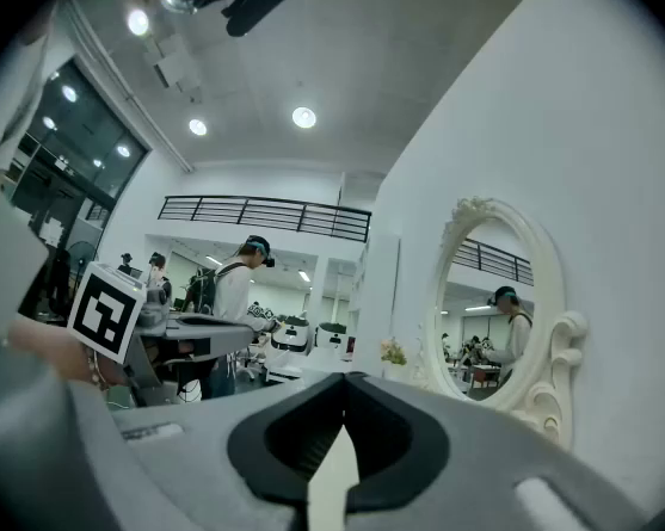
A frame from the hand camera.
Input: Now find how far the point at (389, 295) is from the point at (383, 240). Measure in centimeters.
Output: 46.0 centimeters.
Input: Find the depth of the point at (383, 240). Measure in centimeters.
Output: 145.6 centimeters.
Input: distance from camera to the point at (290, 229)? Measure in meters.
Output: 3.945 meters.
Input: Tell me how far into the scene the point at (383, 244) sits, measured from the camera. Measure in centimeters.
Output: 144.6 centimeters.
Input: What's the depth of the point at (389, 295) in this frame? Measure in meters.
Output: 1.316 meters.
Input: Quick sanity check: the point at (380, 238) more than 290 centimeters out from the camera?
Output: No.
